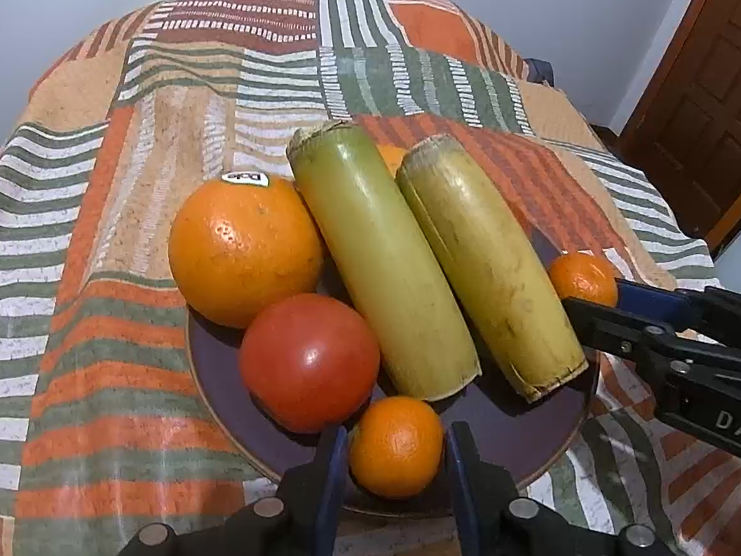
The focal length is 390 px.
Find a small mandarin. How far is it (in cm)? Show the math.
Location: (396, 447)
Opposite edges: (392, 499), (401, 395)
Apparent size = √((401 - 392)² + (499 - 395)²) = 104 px
Physical size ≈ 3.3 cm
Depth = focal length × physical size / apparent size = 390 × 3.3 / 104 = 12.4 cm
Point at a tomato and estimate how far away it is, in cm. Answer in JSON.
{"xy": [310, 359], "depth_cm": 11.7}
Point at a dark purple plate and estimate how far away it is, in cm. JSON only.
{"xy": [532, 434], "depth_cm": 15.2}
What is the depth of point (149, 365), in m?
0.136
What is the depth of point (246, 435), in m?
0.131
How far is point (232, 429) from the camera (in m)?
0.130
